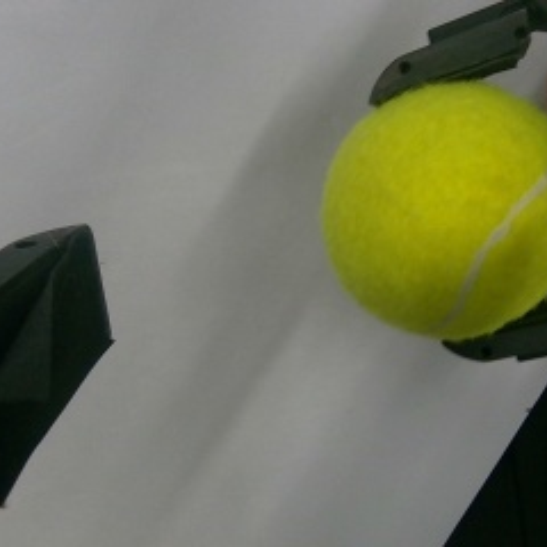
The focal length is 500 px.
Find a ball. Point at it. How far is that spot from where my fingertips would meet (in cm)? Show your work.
Where the fingertips would meet: pixel (350, 252), depth ≈ 10.8 cm
Ball: pixel (450, 199), depth ≈ 10.3 cm
Ahead = object depth − fingertip depth = 10.3 − 10.8 = -0.5 cm
Right of the fingertips ≈ 2.1 cm
Down from the fingertips ≈ -1.1 cm
Total distance = √(ahead² + right² + down²) = √((-0.5)² + 2.1² + (-1.1)²) = 2.4 cm
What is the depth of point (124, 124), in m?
0.18
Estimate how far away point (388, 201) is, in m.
0.11
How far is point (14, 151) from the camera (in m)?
0.18
